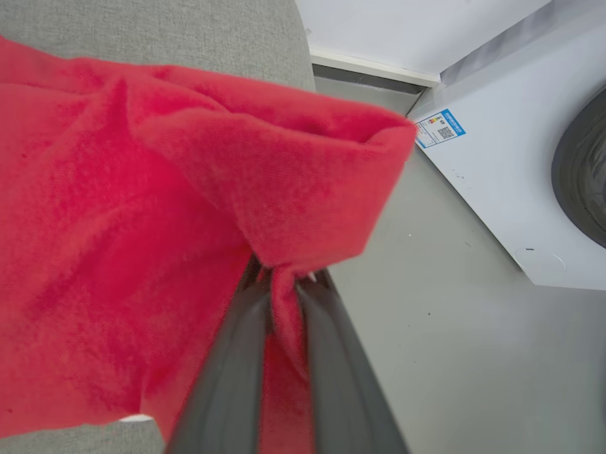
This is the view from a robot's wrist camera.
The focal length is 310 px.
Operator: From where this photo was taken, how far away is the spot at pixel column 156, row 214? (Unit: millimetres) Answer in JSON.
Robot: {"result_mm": 142}
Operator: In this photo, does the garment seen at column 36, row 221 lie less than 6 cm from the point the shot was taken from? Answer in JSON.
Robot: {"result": false}
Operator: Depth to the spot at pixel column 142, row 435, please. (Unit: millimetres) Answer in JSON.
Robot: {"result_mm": 156}
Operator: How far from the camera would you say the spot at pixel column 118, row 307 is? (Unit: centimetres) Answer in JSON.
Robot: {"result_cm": 14.0}
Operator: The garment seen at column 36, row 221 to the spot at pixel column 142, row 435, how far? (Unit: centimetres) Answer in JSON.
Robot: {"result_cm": 12.2}
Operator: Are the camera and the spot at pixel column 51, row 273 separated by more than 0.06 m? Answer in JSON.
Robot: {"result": true}
